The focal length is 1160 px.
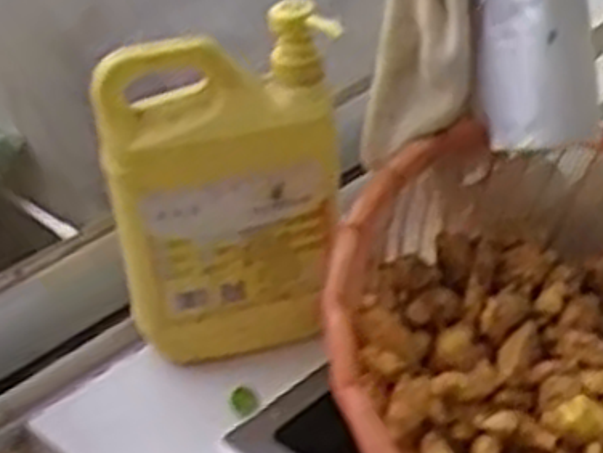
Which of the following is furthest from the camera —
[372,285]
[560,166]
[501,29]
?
[560,166]

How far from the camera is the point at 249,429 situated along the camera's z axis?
29.46 inches

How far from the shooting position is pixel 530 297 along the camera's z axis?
2.584 ft

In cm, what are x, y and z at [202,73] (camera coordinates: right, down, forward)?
(-5.9, -9.2, 70.7)

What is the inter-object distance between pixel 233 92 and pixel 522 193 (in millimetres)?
278

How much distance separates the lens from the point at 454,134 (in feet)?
2.539

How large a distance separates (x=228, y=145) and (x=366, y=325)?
0.148 metres

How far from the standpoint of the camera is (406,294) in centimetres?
77.4

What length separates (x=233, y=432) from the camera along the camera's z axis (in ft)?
2.453

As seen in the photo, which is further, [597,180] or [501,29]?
[597,180]

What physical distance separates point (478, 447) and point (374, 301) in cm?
12.0

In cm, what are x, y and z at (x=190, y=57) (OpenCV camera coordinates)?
(-6.6, -10.1, 70.0)

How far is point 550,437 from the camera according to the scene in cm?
73.1

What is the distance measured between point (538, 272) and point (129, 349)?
0.292m

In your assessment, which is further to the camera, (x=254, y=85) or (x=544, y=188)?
(x=544, y=188)

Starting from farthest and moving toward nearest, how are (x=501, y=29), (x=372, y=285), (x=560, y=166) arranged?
(x=560, y=166)
(x=372, y=285)
(x=501, y=29)

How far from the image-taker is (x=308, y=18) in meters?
0.711

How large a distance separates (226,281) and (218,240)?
0.035 metres

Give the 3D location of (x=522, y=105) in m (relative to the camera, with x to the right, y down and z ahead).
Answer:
(0.130, -0.071, 0.687)

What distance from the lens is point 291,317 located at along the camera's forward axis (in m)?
0.793

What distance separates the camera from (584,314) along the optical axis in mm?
791

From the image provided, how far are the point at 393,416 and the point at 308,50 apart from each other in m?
0.232

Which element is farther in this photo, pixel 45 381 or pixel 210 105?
pixel 45 381
